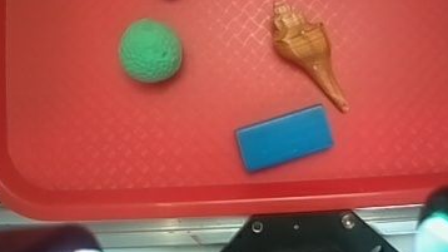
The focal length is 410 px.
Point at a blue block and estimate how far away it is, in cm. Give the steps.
Pixel: (284, 138)
Endpoints: (240, 152), (330, 125)
Span in pixels = √((330 − 240)² + (152 − 125)²) = 94 px
Real span ≈ 6.2 cm
Depth = focal length × real span / span in pixels = 410 × 6.2 / 94 = 27.0 cm
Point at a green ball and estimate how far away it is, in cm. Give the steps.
Pixel: (150, 49)
Endpoints: (150, 19), (150, 83)
Span in pixels = 83 − 19 = 64 px
Real span ≈ 4.0 cm
Depth = focal length × real span / span in pixels = 410 × 4.0 / 64 = 25.6 cm
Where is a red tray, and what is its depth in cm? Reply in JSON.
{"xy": [4, 48], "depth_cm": 28.4}
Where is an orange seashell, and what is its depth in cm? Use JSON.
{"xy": [309, 50], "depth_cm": 26.7}
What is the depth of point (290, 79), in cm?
29.1
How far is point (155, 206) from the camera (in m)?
0.270
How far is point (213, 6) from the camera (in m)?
0.292
